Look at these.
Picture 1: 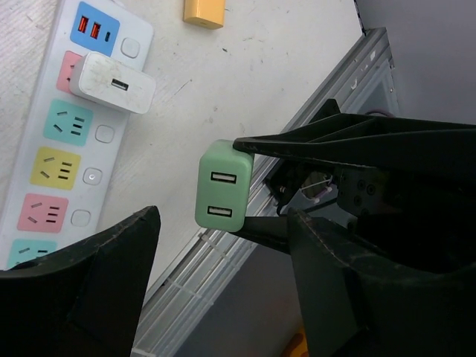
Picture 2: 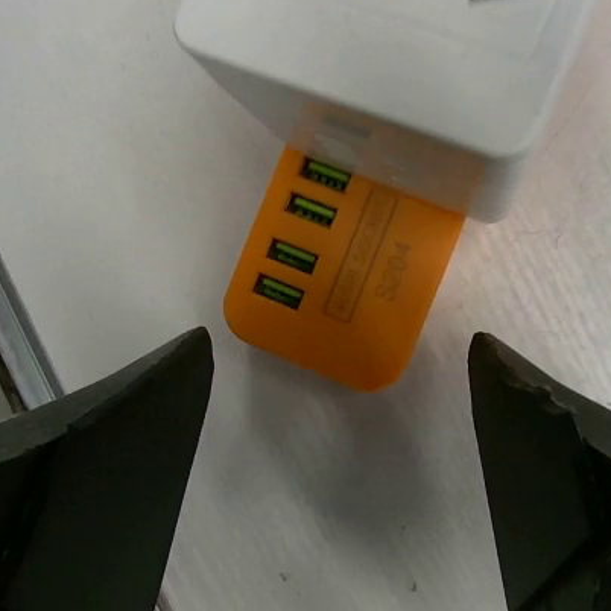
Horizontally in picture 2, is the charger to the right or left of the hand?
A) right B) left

A)

